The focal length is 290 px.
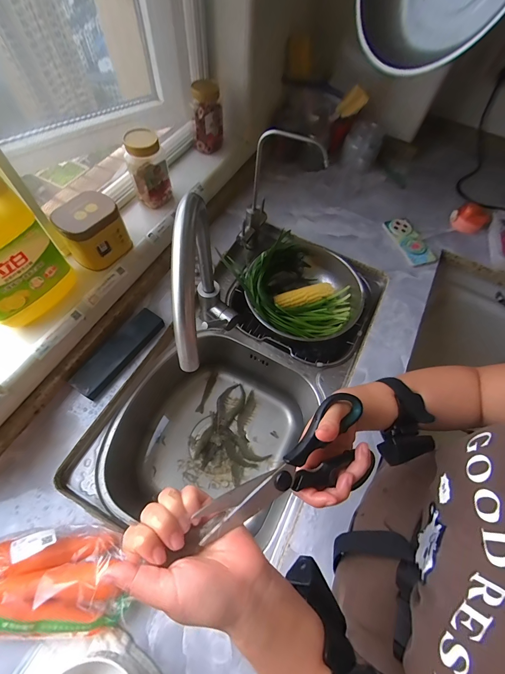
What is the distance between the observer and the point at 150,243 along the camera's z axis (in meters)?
0.620

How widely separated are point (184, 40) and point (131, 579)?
0.976 meters

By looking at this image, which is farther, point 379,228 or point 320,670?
point 379,228

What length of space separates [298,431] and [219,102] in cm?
85.0

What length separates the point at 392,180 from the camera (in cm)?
94.3

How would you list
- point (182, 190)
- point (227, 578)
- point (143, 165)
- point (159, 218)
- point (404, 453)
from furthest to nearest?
point (182, 190)
point (159, 218)
point (143, 165)
point (404, 453)
point (227, 578)

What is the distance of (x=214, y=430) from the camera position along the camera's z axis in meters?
0.734

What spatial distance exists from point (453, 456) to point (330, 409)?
5.49 inches

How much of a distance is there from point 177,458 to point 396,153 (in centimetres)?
111.8

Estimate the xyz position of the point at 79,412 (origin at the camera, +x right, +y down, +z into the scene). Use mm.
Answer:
(-321, 141, 544)

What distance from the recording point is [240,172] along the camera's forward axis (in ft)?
2.886

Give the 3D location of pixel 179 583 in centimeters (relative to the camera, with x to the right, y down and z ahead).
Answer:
(-5.2, 17.6, 21.0)

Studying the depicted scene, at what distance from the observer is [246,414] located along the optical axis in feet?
2.481

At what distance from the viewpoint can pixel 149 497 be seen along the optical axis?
63.2 centimetres

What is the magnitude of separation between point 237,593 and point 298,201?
0.879 metres

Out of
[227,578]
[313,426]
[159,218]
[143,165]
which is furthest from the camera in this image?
[159,218]

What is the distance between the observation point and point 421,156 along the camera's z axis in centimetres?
94.9

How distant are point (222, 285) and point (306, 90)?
1.955 feet

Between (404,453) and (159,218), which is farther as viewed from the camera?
(159,218)

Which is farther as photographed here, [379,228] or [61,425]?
[379,228]

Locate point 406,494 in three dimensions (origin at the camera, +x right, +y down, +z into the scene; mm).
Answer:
(207, 210, 392)

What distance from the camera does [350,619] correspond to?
1.195ft

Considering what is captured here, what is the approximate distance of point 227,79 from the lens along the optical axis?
72.3 cm
